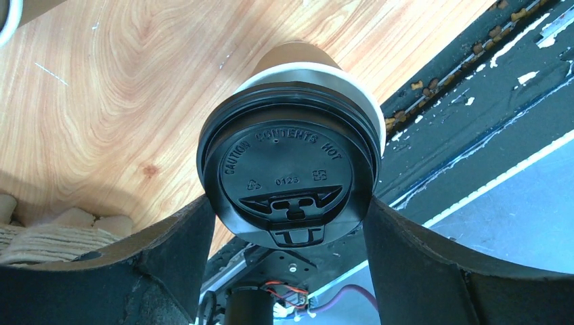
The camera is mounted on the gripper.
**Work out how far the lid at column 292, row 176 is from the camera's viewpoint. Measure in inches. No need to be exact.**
Depth: 5 inches.

